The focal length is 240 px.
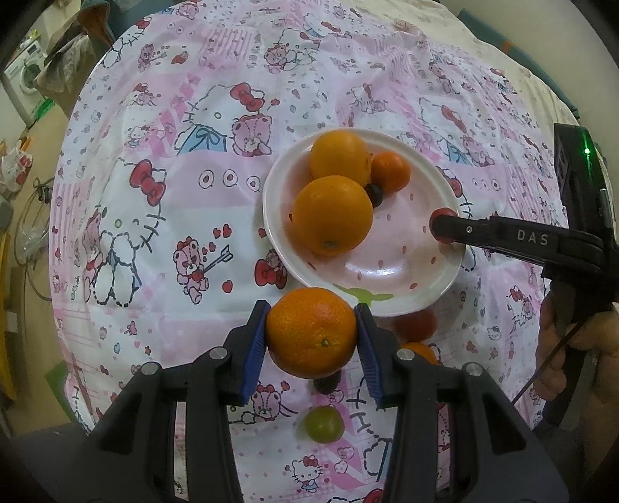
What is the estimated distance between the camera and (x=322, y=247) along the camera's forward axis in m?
0.17

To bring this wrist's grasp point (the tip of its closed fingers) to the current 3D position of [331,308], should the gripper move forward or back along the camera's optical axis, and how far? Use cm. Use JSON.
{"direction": "back", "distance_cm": 2.9}

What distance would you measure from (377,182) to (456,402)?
0.20 meters

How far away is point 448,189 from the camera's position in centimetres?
22.5

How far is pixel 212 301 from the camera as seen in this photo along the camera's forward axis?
172mm

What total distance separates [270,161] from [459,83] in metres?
0.48

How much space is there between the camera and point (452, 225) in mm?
167

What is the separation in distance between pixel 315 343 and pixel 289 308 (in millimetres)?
19

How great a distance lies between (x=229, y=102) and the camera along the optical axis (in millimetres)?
232

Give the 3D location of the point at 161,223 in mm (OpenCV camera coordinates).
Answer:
(-128, -21, 174)

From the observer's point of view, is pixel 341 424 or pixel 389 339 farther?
pixel 341 424

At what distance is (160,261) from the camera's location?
0.545 ft

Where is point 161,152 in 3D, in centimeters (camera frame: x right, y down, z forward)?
(-14.8, -9.5, 18.9)

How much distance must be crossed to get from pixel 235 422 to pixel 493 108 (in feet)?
2.32

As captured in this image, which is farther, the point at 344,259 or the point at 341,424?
the point at 344,259

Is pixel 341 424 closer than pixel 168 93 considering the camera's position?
Yes

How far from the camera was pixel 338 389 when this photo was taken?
0.551 feet

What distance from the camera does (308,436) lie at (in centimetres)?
14.5

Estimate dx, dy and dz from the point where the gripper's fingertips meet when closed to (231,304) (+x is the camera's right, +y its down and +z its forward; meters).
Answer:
(-0.061, 0.009, 0.044)

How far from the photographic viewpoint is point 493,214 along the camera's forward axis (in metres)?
0.25

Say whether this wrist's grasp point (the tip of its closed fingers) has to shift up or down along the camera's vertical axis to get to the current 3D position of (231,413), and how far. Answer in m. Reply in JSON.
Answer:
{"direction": "down", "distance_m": 0.087}

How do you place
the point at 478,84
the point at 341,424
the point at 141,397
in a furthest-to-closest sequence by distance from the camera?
the point at 478,84, the point at 341,424, the point at 141,397

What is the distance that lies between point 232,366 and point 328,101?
11.55 inches

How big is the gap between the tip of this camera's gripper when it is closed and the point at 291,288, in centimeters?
5.8

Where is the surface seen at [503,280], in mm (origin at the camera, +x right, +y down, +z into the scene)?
(247, 40, 229)

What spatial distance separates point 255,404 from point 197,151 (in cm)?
22.8

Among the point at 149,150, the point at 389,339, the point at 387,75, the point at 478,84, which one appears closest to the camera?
the point at 389,339
